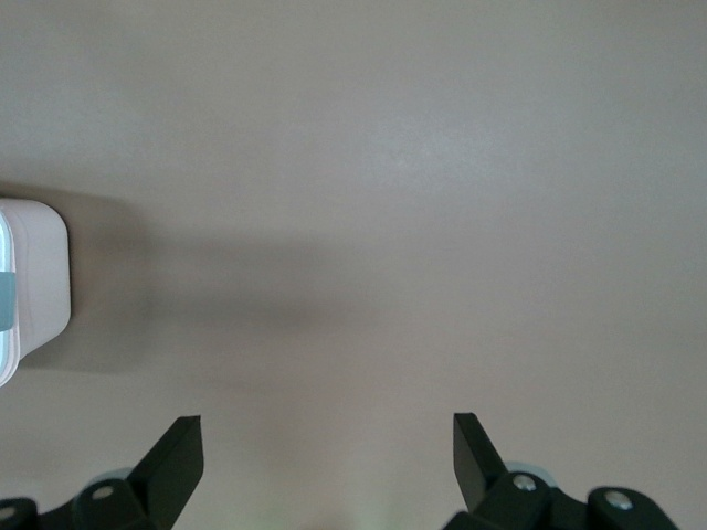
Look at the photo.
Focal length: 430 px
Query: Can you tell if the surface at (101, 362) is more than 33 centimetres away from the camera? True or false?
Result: True.
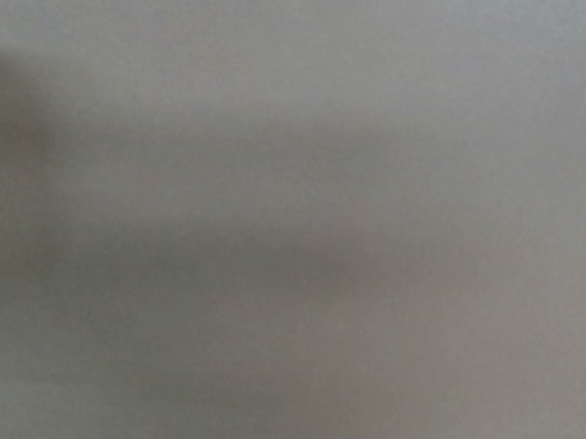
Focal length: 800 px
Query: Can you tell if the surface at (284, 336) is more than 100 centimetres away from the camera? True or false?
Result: False.
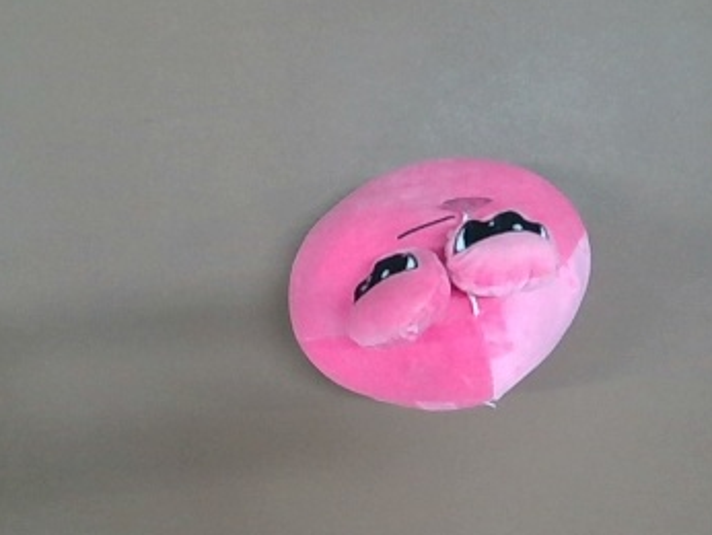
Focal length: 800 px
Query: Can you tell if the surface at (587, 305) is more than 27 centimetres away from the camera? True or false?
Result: True.
